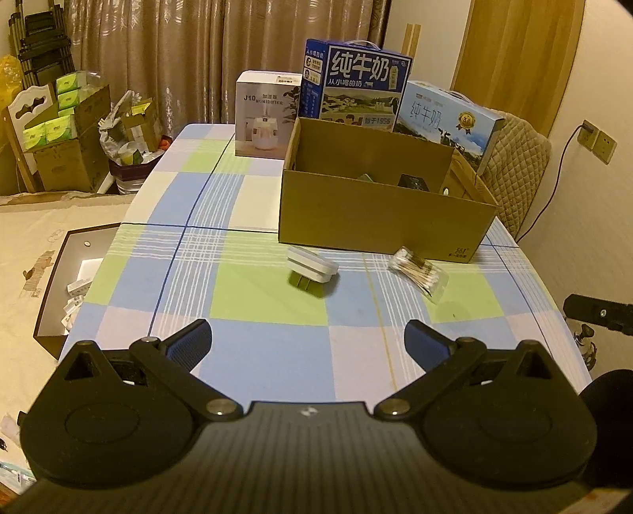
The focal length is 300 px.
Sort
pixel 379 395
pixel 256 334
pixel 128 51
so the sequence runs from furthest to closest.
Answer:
pixel 128 51
pixel 256 334
pixel 379 395

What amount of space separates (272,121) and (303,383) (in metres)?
0.508

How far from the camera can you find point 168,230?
1.451 feet

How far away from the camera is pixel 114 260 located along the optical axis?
0.379 m

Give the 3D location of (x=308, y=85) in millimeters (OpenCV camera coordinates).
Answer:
(0, -344, 551)

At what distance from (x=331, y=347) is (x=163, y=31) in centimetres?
169.0

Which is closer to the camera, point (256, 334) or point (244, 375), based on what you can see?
point (244, 375)

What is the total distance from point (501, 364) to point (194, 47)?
5.769ft

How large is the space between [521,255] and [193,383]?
0.654 meters

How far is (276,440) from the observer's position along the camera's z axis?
4.9cm

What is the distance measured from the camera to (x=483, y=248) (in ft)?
1.669

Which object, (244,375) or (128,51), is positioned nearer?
(244,375)

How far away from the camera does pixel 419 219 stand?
40.5cm

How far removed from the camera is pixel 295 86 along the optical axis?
525 mm

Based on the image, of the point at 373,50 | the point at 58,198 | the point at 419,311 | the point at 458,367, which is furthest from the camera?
the point at 58,198

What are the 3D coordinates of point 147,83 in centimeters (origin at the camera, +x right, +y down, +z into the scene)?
(-92.2, -95.7, 131.1)

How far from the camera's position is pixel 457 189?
517 millimetres

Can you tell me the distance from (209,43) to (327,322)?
1.517m

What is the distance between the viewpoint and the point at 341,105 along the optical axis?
56.2 centimetres

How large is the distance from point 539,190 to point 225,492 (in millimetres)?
1279

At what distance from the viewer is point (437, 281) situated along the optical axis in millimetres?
421

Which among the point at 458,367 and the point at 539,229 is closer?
the point at 458,367

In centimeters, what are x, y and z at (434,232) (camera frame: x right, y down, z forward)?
(19.2, -2.8, 42.1)
